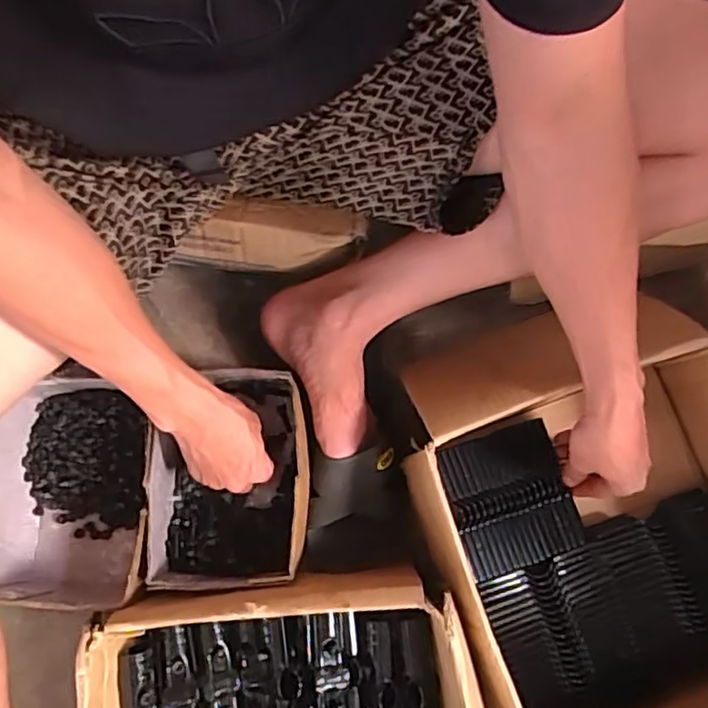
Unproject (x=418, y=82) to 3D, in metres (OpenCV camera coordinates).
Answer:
(0.048, -0.202, 0.468)

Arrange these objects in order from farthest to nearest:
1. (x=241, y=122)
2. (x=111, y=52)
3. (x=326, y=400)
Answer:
(x=326, y=400) → (x=241, y=122) → (x=111, y=52)

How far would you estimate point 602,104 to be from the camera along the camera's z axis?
36.3 centimetres

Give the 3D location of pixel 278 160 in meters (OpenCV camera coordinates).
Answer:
(-0.063, -0.161, 0.524)

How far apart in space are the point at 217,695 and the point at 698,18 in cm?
65.9

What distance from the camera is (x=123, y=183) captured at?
0.494 m

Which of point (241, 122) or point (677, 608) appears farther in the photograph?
point (677, 608)

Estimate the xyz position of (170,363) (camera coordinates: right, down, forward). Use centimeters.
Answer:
(-14.9, 0.7, 50.9)

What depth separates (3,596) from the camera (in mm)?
552

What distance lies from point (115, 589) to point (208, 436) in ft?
0.748

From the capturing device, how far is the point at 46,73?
1.299 feet

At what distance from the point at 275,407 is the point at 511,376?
0.261 metres

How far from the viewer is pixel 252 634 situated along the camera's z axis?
23.30 inches

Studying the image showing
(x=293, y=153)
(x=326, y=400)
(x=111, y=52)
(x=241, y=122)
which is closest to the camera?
(x=111, y=52)

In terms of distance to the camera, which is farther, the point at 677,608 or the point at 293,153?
the point at 677,608

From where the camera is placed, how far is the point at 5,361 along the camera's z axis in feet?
1.596

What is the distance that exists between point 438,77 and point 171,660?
55.2 centimetres

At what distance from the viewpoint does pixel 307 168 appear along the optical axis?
538mm

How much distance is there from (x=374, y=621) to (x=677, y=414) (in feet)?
1.260

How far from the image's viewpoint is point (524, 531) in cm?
63.6

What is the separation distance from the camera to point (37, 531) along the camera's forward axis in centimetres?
65.5

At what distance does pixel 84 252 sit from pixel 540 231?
0.319 metres

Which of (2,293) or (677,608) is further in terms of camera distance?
(677,608)
